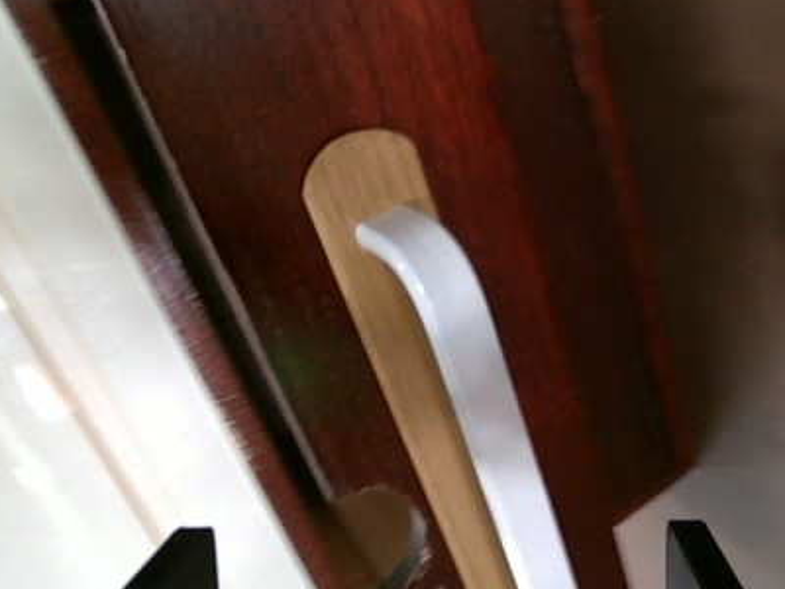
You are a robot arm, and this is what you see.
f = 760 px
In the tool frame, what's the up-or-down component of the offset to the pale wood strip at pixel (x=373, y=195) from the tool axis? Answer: Up: 6.2 centimeters.
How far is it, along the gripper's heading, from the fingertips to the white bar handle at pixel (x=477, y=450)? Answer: Approx. 2.1 centimeters.
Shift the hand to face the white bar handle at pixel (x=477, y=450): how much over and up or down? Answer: Right: 0.9 centimeters and up: 0.2 centimeters.
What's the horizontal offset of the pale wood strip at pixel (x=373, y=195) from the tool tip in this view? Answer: Left: 1.7 centimeters.
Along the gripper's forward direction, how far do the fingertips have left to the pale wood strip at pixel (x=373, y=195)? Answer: Approx. 3.7 centimeters.
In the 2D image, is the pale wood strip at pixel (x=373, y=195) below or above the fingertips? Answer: Above.
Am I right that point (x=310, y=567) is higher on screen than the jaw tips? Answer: No.
